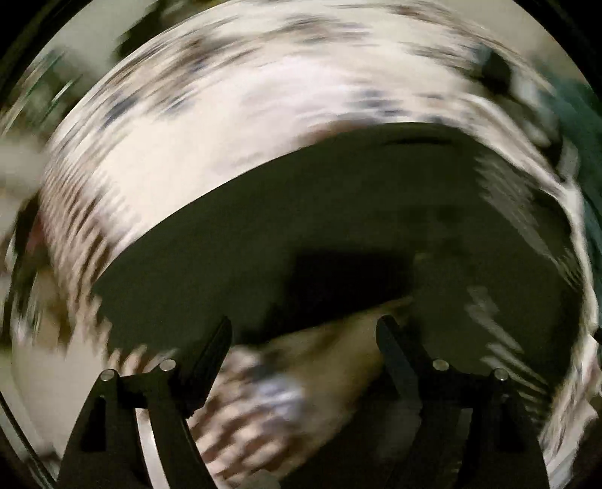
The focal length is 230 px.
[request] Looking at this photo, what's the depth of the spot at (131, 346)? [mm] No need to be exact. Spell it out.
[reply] One hundred seventy-nine millimetres.
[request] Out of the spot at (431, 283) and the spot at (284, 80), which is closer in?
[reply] The spot at (431, 283).
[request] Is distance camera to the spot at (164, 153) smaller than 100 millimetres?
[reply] No.
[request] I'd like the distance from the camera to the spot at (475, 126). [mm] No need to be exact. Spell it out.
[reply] Two hundred twenty-five millimetres.
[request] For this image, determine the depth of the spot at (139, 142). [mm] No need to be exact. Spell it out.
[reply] Two hundred twenty-four millimetres.
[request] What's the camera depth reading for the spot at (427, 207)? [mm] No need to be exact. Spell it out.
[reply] Two hundred eight millimetres.
